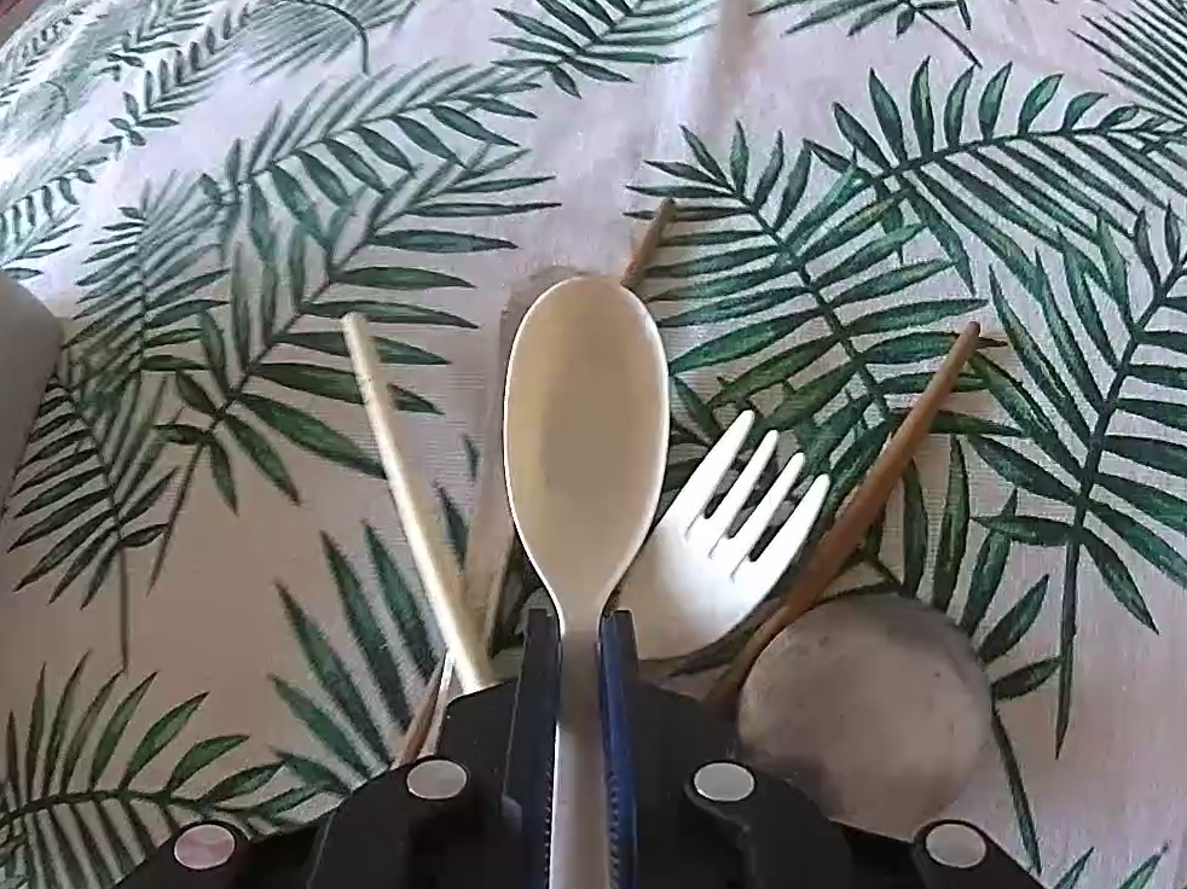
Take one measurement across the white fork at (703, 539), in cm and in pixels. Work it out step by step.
Physical size ≈ 2.4 cm
Endpoints: (666, 510), (769, 591)
Size in pixels = √((769 - 666)² + (591 - 510)²) = 131 px
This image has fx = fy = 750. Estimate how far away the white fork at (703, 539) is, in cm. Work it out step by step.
Depth = focal length × physical size / size in pixels = 750 × 2.4 / 131 = 13.7 cm
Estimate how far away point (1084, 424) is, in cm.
13.2
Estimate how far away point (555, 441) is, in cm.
14.3
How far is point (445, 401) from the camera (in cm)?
16.8
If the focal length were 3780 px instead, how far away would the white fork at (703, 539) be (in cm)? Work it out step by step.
Depth = focal length × physical size / size in pixels = 3780 × 2.4 / 131 = 69.3 cm
